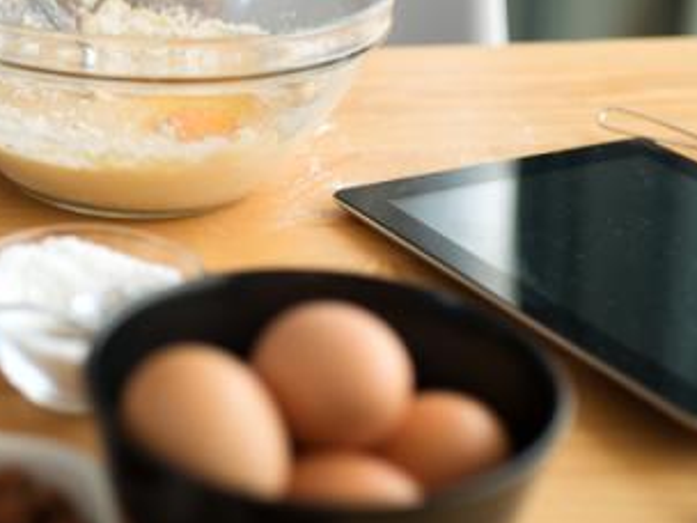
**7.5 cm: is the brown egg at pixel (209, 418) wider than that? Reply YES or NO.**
NO

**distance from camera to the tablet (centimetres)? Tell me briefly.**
The camera is 88.8 cm from the tablet.

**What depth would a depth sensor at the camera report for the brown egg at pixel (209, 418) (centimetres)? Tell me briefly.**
The camera is 69.0 cm from the brown egg at pixel (209, 418).

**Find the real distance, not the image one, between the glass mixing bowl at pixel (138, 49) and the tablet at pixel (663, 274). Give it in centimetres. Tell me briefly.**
I'd say 23.4 cm.

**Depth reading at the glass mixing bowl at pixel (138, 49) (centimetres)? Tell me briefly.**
Close to 92.6 cm.

